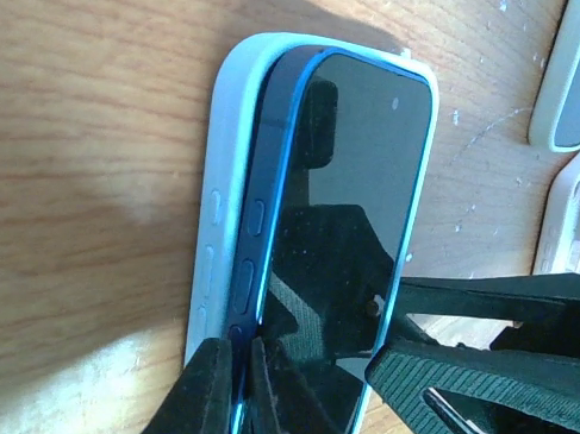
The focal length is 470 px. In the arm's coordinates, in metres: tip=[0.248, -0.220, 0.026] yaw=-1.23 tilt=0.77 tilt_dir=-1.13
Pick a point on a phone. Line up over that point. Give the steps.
Phone: pixel (345, 118)
Spot straight below the gripper: (240, 366)
Offset right in the picture ~ 0.030 m
Offset up in the picture ~ 0.047 m
Picture right, in the arm's axes = (cos(yaw), sin(yaw)) = (cos(-1.23), sin(-1.23)) = (0.334, -0.942)
Picture up, in the arm's axes = (-sin(yaw), cos(yaw)) = (0.942, 0.334)
Move = offset right * picture right + offset up * picture up = 0.030 * (0.334, -0.942) + 0.047 * (0.942, 0.334) = (0.054, -0.013) m
New position = tip + move = (0.248, -0.220) + (0.054, -0.013) = (0.302, -0.233) m
Length of the move = sqrt(0.054**2 + (-0.013)**2) = 0.056 m
Lined up before the move (within 0.02 m)? 0.056 >= 0.02, so no
